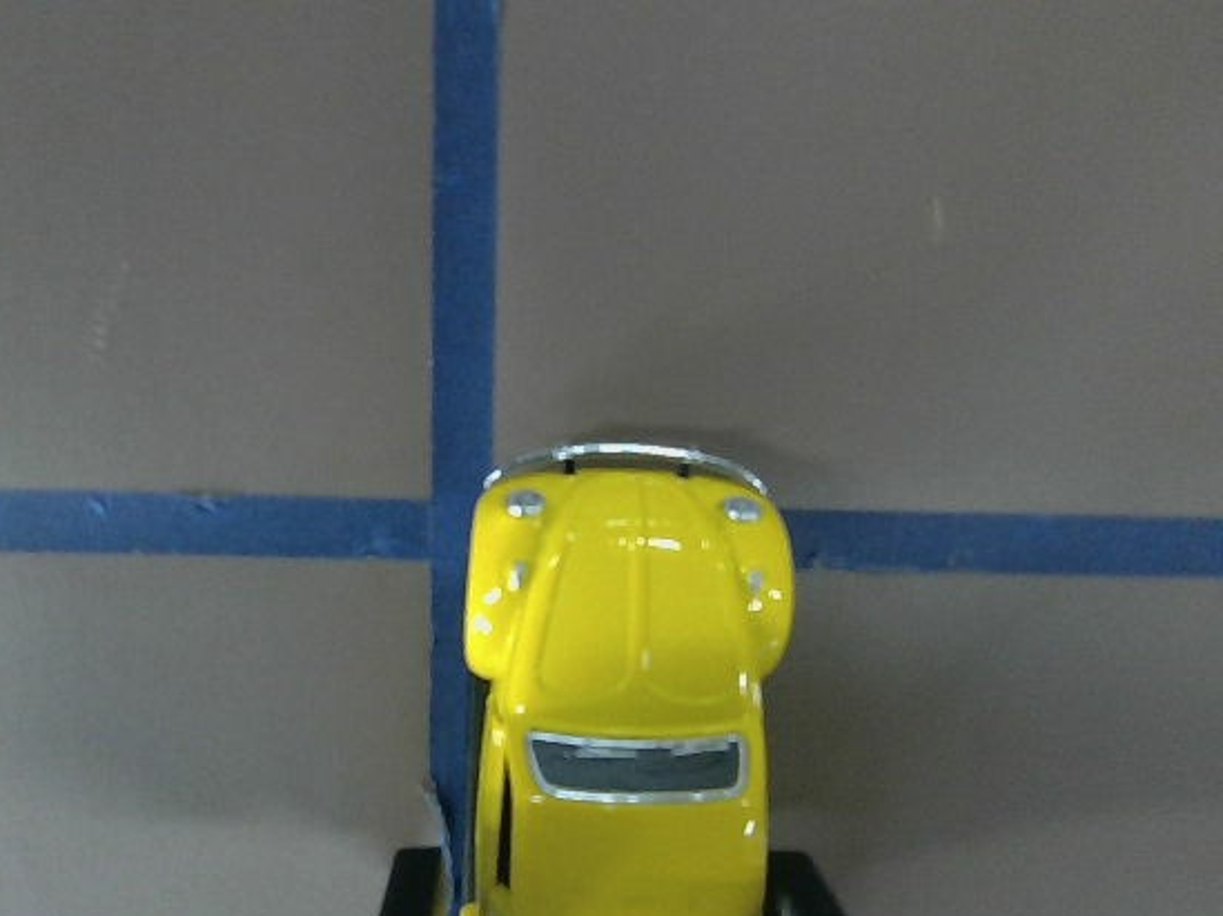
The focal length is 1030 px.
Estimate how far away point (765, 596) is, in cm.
14.0
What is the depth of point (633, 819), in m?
0.13
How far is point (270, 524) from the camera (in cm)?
16.6
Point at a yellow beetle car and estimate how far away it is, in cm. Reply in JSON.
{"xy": [631, 567], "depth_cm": 13.6}
